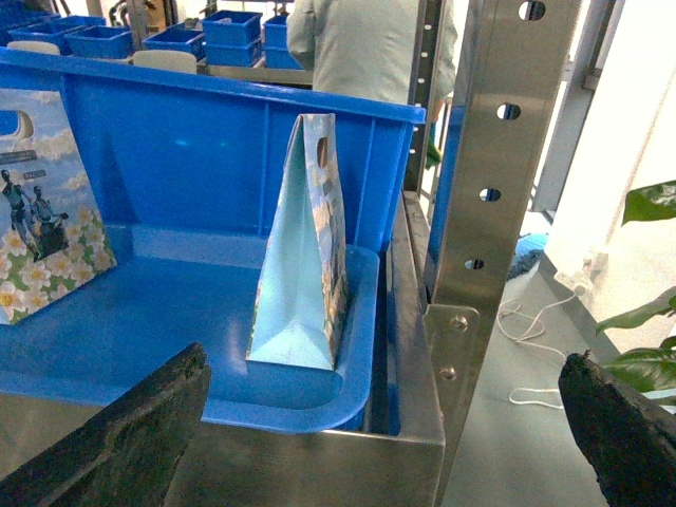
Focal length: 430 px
- Should the end effector go left or right so it's aligned with the side-on bag at pixel column 302, row 255?
Options: left | right
- left
- For alignment with the steel upright post at pixel column 496, row 158, what lateral step should the arm take?
Options: 7.9 centimetres left | 7.9 centimetres right
- 7.9 centimetres right
- Along the approach axis, how far is the side-on bag at pixel column 302, row 255 ahead of the jaws?
Options: 15.3 centimetres | 29.2 centimetres
- 15.3 centimetres
